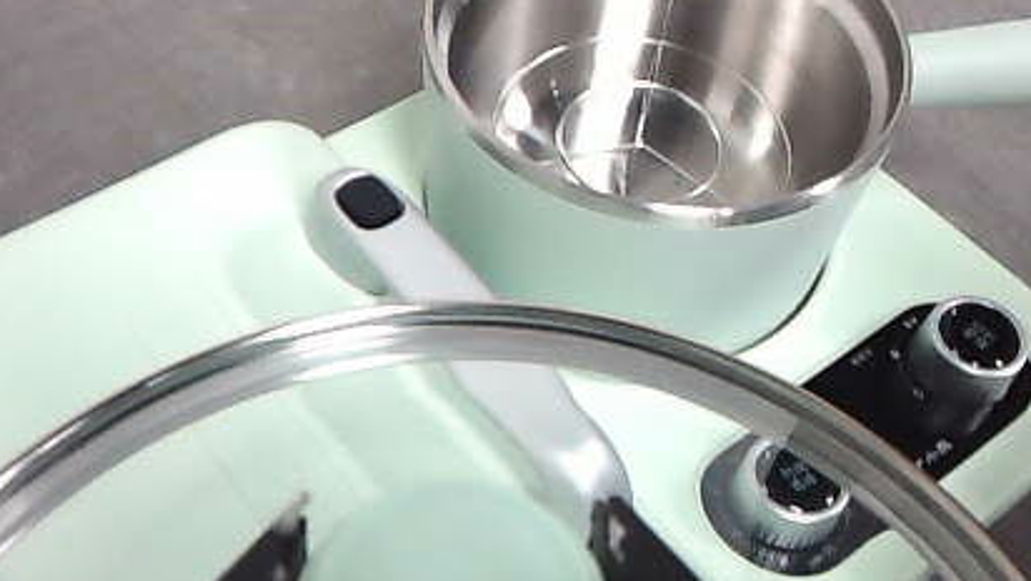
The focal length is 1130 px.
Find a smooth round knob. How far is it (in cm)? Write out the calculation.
Location: (969, 346)
Endpoints: (924, 397), (1007, 313)
Apparent size = √((1007 - 924)² + (397 - 313)²) = 118 px
Actual size ≈ 4.1 cm
Depth = focal length · actual size / apparent size = 1130 · 4.1 / 118 = 39.3 cm
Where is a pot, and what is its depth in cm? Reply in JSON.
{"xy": [674, 81], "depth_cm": 44.0}
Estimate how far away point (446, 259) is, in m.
0.331
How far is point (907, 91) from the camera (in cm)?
35.0
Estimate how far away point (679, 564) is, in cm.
10.3
